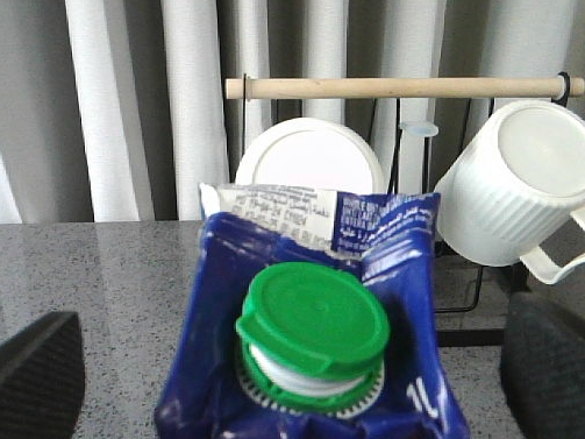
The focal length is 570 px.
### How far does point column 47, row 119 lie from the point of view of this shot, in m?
In camera coordinates, point column 47, row 119 has a depth of 0.554m.

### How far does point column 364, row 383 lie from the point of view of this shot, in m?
In camera coordinates, point column 364, row 383 has a depth of 0.115m.

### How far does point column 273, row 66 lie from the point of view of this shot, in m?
In camera coordinates, point column 273, row 66 has a depth of 0.540m.

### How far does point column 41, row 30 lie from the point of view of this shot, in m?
In camera coordinates, point column 41, row 30 has a depth of 0.525m.

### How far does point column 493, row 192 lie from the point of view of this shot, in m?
In camera coordinates, point column 493, row 192 has a depth of 0.343m.

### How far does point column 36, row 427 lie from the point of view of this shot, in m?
In camera coordinates, point column 36, row 427 has a depth of 0.084m.

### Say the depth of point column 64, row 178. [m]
From the lens, point column 64, row 178 is about 0.587m away.

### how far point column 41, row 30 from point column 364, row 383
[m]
From point column 41, row 30 to point column 364, row 383 it is 0.519m.

